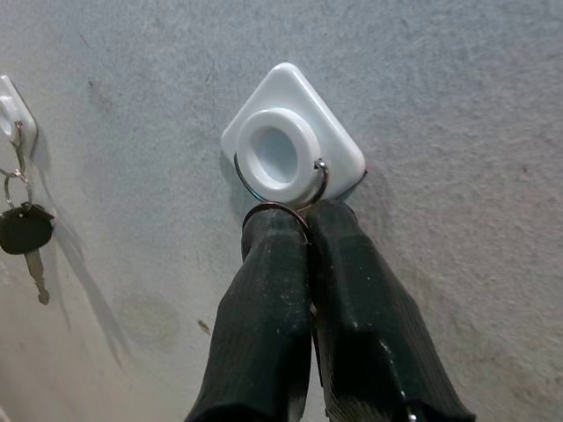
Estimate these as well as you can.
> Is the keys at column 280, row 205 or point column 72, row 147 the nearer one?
The keys at column 280, row 205
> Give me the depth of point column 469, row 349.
99 millimeters
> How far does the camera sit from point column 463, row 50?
75 millimeters
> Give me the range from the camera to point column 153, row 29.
131 millimeters
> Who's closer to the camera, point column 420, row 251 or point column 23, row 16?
Point column 420, row 251
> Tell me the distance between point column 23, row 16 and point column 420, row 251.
225 millimeters
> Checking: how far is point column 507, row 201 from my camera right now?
81 millimeters
